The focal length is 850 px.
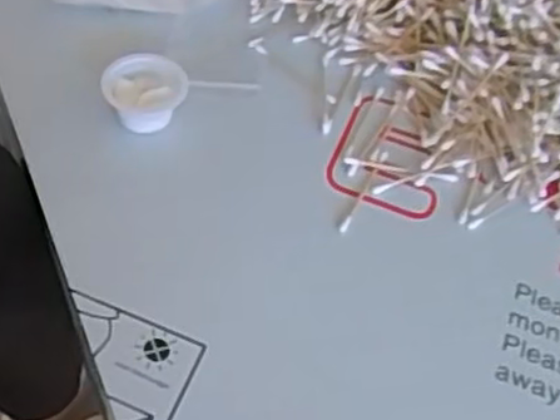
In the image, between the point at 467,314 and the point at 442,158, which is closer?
the point at 467,314

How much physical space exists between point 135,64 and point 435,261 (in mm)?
225

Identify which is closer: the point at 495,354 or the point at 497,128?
the point at 495,354

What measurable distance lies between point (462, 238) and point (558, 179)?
0.246ft

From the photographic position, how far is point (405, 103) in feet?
1.930

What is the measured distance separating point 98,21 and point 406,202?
0.256m

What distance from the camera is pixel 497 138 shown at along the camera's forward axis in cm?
56.8

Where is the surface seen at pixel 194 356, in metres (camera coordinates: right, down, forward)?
(-0.046, 0.079, 0.459)

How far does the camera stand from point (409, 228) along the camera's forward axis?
20.90 inches

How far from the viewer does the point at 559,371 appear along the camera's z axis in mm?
485

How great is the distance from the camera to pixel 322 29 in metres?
0.618

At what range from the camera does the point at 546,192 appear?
21.71 inches

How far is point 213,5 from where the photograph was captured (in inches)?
23.96

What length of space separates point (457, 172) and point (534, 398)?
149mm

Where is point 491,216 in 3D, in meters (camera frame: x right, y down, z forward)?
(0.128, 0.004, 0.541)

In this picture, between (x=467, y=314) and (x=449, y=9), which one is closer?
(x=467, y=314)

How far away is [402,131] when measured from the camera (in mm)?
576

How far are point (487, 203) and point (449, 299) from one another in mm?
78

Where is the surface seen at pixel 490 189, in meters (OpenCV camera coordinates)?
(0.129, -0.013, 0.552)

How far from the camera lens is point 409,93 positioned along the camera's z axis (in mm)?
591

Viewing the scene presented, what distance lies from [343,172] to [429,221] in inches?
2.36
